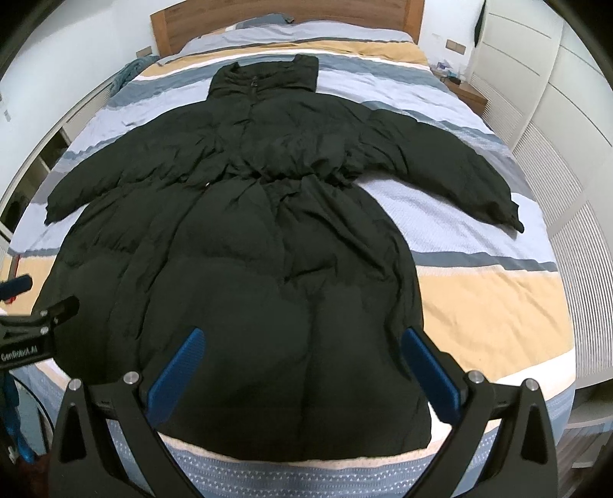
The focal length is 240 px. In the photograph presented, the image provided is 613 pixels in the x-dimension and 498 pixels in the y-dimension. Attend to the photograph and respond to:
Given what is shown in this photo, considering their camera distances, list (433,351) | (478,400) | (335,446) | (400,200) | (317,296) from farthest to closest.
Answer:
1. (400,200)
2. (317,296)
3. (335,446)
4. (433,351)
5. (478,400)

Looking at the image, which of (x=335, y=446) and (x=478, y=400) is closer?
(x=478, y=400)

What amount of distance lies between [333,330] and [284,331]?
4.0 centimetres

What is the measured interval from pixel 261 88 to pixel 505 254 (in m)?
0.611

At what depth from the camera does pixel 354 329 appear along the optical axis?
18.6cm

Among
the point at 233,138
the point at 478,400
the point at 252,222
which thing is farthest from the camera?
the point at 233,138

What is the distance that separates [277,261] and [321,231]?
6.1 centimetres

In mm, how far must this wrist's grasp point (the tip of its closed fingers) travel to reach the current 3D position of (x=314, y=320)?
64

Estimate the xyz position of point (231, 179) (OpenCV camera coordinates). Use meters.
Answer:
(-0.093, -0.100, 0.282)

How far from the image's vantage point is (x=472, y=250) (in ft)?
0.919

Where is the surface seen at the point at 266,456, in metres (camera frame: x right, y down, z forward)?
(-0.029, 0.157, 0.135)

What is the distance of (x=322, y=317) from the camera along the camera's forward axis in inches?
7.51

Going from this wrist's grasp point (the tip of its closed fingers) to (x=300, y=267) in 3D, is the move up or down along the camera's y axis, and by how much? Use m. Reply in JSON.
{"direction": "up", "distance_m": 0.027}

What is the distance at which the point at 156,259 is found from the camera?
0.216m

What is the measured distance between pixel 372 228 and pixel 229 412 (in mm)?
224

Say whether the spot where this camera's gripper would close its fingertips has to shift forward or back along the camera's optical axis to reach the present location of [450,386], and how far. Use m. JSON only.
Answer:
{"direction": "back", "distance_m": 0.069}

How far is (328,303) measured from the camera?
198 mm

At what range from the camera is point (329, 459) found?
0.129 meters

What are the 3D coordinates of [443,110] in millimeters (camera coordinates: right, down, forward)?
(414, -438, 502)

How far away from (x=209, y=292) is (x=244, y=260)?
44 mm

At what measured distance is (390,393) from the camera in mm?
157

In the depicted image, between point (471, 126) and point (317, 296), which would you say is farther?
point (471, 126)

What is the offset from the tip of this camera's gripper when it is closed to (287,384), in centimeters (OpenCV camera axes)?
(-1.4, 6.2, 3.5)

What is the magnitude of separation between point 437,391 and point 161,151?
48.7 cm

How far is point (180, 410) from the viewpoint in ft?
0.475
